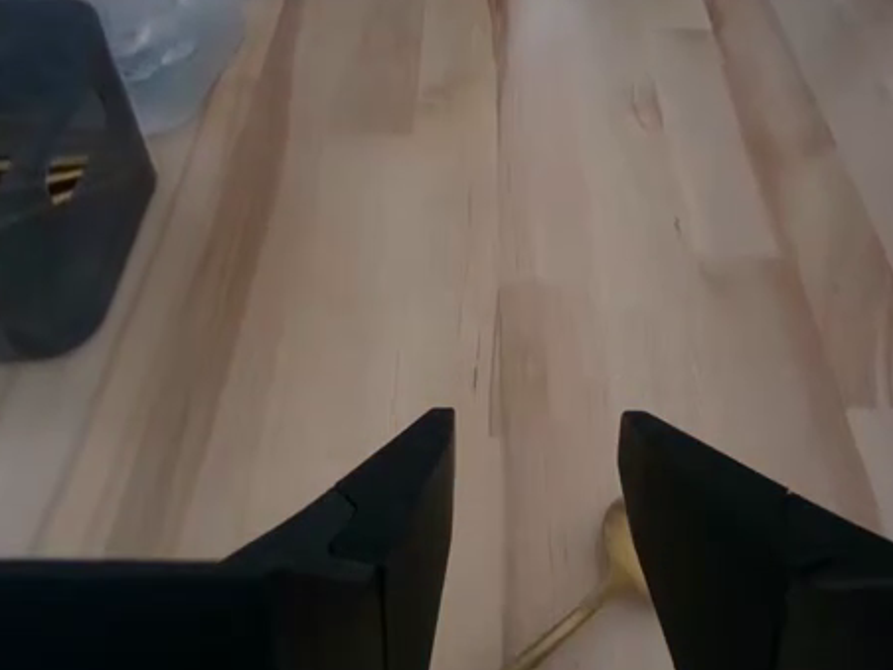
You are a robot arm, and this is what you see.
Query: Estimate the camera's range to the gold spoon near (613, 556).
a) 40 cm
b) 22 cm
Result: b) 22 cm
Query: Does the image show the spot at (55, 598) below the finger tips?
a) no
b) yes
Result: b) yes
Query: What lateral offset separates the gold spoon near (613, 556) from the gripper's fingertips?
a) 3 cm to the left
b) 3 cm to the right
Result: b) 3 cm to the right
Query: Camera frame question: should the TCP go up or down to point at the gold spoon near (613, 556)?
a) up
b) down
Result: b) down
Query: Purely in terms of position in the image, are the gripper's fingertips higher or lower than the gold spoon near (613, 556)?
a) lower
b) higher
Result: b) higher
